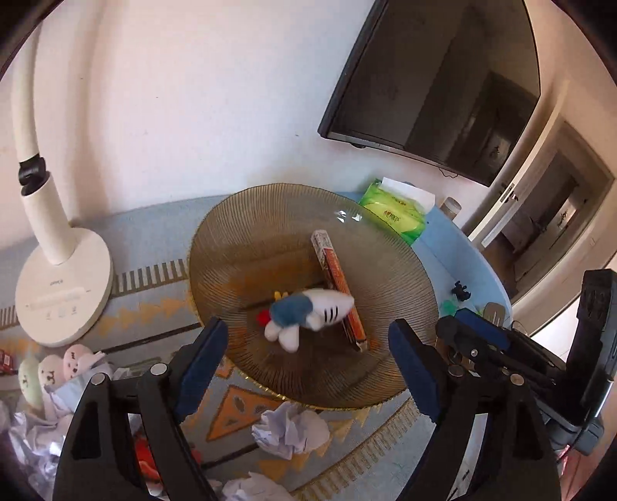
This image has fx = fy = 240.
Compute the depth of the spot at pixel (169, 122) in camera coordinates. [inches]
8.4
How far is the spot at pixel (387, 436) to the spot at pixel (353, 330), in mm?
133
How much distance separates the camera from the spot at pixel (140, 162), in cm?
22.9
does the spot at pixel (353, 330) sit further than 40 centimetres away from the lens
No.
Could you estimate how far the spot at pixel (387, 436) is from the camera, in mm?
192
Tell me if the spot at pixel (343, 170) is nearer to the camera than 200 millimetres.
No.
